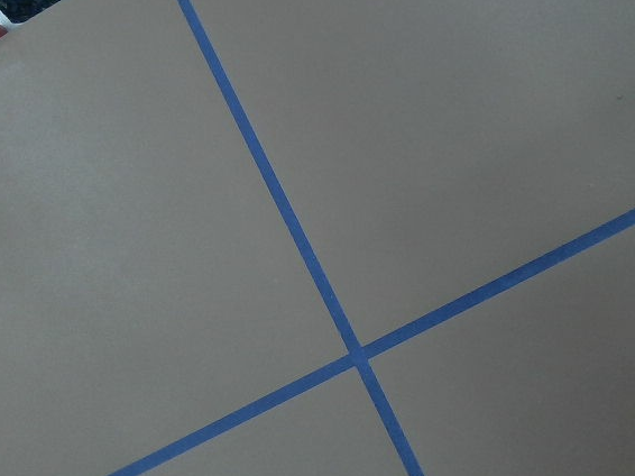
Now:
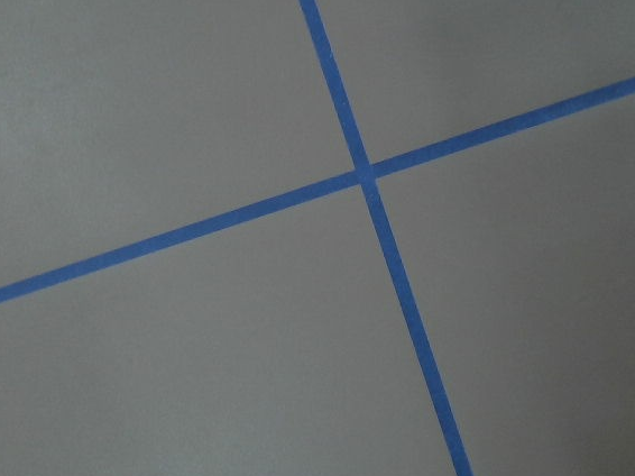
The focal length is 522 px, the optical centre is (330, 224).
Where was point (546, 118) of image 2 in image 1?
[509, 284]
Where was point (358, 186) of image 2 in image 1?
[353, 369]
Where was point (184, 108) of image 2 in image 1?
[196, 319]
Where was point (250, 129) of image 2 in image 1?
[254, 330]
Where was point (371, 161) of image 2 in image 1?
[362, 343]
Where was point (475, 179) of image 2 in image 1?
[456, 347]
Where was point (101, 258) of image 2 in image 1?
[139, 464]
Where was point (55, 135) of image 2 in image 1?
[91, 357]
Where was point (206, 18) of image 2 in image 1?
[207, 241]
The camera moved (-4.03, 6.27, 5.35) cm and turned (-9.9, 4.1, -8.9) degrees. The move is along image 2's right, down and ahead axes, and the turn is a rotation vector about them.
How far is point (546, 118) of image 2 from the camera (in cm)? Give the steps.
Same point in image 1: (509, 284)
Lens distortion: small
With the camera's turn undone = (509, 284) rotated by (9.9, -4.1, 8.9) degrees = (463, 217)
Parallax in y = 217 - 118 = 99 px
Pixels from centre = 217 - 224 = -7 px
Depth = (focal length · move down - pixels from centre · move ahead) / parallax = (522 · 6.27 - (-7) · 5.35) / 99 = (3272.94 - (-37.45)) / 99 = 3310.39 / 99 = 33.4 cm
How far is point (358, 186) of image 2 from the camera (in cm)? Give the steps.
Same point in image 1: (353, 369)
Lens distortion: small
With the camera's turn undone = (353, 369) rotated by (9.9, -4.1, 8.9) degrees = (300, 275)
Parallax in y = 275 - 186 = 89 px
Pixels from centre = 275 - 224 = 51 px
Depth = (focal length · move down - pixels from centre · move ahead) / parallax = (522 · 6.27 - 51 · 5.35) / 89 = (3272.94 - 272.85) / 89 = 3000.09 / 89 = 33.7 cm
